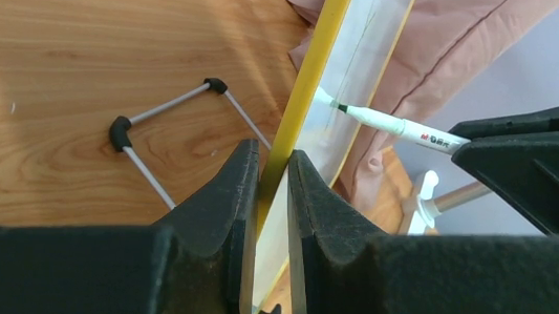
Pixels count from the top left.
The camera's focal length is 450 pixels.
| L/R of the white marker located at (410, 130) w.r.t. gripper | right |
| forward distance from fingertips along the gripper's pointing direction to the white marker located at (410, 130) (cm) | 4.8 |
